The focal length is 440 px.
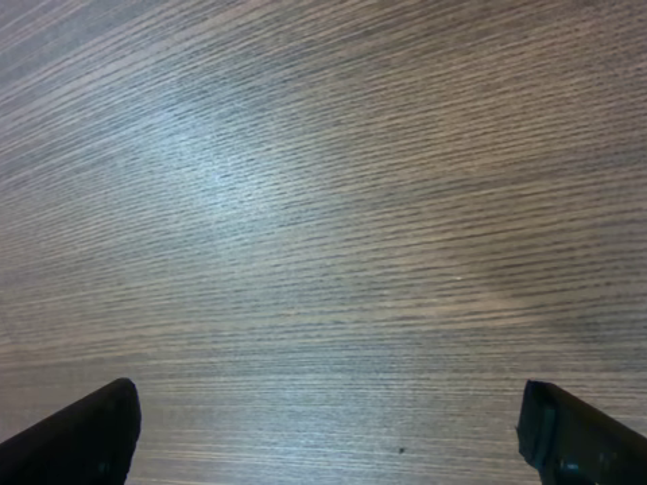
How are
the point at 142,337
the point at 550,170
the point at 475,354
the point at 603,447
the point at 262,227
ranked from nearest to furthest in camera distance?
the point at 603,447 < the point at 550,170 < the point at 475,354 < the point at 262,227 < the point at 142,337

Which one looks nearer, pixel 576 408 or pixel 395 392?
pixel 576 408

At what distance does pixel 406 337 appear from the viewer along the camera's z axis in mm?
178

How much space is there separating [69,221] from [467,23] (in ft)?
0.695

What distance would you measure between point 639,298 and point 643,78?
0.071 metres

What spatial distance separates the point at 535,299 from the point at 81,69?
221mm

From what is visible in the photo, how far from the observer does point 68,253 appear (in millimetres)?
239

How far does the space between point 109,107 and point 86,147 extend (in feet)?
0.084

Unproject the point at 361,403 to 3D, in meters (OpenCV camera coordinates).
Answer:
(0.017, 0.071, 0.193)

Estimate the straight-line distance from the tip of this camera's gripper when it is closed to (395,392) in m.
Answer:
0.100

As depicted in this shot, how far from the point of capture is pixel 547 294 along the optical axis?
0.503 feet

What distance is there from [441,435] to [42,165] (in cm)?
23.6

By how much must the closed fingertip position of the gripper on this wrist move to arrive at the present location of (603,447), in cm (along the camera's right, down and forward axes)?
(4.2, -0.2, -2.7)

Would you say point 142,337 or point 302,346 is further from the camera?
point 142,337

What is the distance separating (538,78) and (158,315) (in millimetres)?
199

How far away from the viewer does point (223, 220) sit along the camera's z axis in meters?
0.197

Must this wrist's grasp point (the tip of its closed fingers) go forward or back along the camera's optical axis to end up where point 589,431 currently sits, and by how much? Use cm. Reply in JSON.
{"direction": "back", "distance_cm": 2.4}

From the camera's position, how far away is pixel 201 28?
0.178 meters

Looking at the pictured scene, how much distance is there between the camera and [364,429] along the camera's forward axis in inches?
7.74

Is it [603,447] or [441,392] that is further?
[441,392]

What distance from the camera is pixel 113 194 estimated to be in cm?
21.7

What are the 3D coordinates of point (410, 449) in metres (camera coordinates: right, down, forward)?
(0.038, 0.091, 0.190)

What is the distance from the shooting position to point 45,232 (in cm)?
24.2

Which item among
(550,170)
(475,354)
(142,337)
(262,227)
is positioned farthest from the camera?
(142,337)

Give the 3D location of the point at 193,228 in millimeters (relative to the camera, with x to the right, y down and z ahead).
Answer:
(-60, -7, 204)

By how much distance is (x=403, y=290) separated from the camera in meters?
0.173

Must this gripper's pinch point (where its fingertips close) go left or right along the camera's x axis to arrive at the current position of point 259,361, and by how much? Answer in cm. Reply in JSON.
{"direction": "left", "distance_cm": 3.3}
